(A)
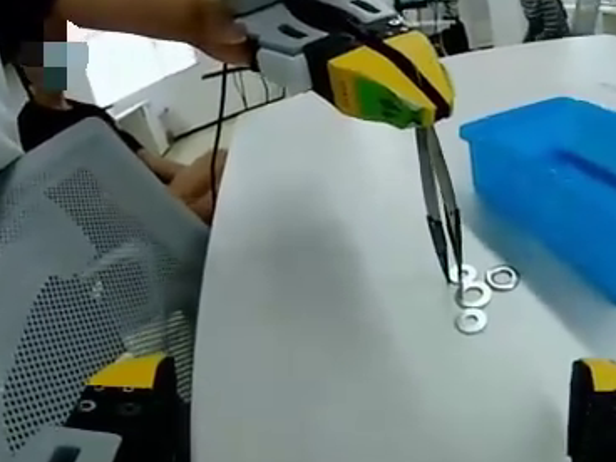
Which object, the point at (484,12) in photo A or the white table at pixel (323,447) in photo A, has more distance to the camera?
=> The point at (484,12) in photo A.
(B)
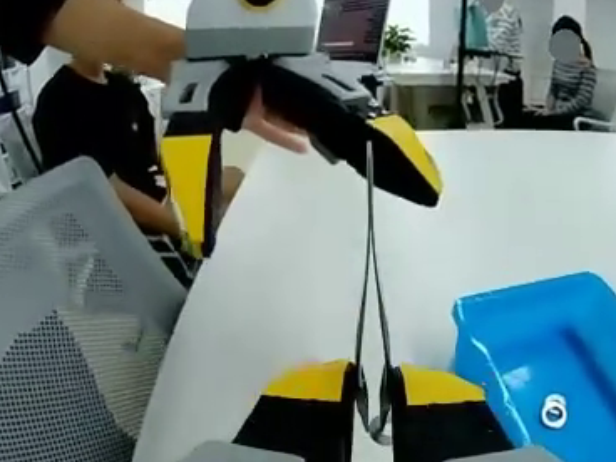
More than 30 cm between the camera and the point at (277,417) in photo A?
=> No.
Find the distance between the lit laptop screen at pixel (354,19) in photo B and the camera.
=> ~81.8 cm.
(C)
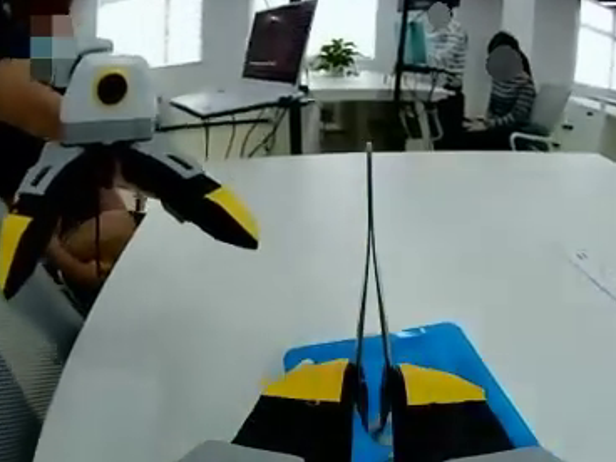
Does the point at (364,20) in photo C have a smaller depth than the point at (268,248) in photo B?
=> No.
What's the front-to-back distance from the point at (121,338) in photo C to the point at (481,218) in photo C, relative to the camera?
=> ~18.5 cm.
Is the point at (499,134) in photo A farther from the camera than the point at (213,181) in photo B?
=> Yes.
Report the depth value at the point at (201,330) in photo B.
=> ~28.1 cm.
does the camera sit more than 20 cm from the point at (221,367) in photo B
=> Yes.
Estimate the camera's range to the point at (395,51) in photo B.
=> ~278.5 cm.
